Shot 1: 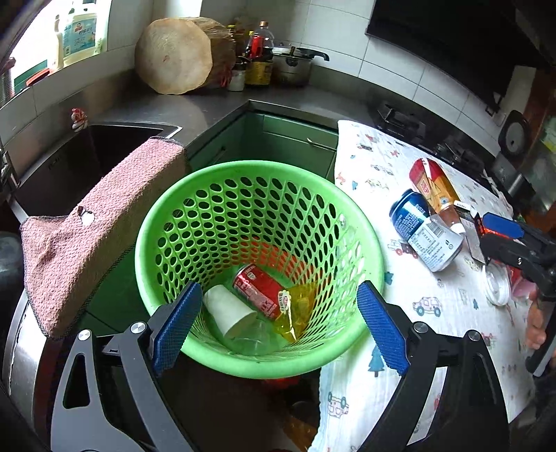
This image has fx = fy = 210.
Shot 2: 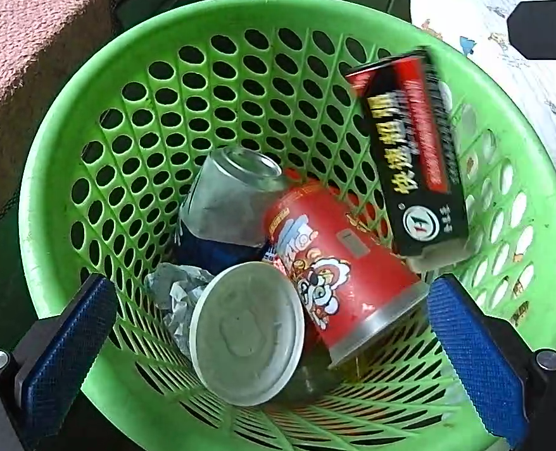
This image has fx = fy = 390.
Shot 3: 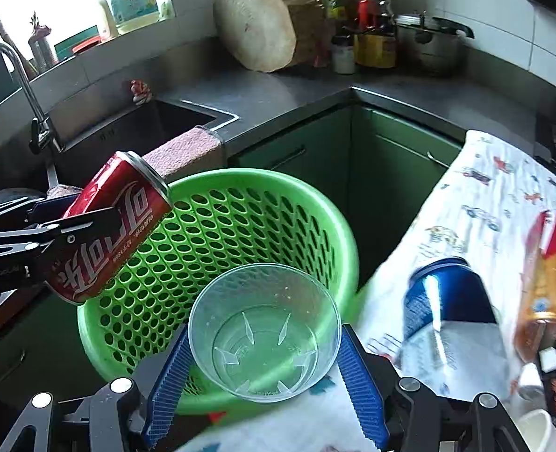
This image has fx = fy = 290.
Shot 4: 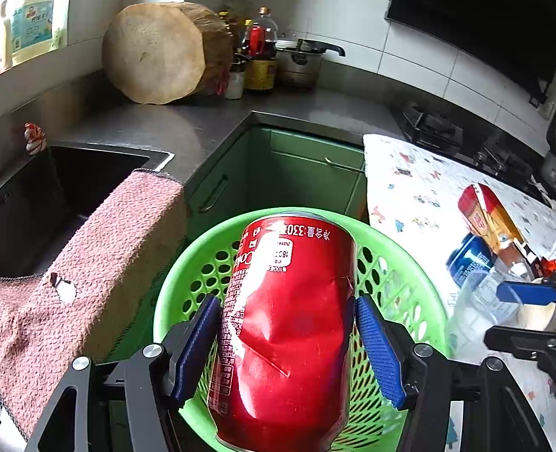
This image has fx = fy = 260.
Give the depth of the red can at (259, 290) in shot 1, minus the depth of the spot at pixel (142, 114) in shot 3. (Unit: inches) -13.2 inches
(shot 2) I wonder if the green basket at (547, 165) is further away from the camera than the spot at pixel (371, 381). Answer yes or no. No
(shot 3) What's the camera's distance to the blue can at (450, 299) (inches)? 5.9 inches
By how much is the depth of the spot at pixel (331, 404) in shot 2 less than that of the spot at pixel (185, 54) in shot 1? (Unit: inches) 8.0 inches
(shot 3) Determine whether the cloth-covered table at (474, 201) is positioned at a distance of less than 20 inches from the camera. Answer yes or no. Yes
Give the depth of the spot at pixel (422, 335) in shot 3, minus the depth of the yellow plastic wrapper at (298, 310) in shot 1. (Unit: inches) -7.2 inches
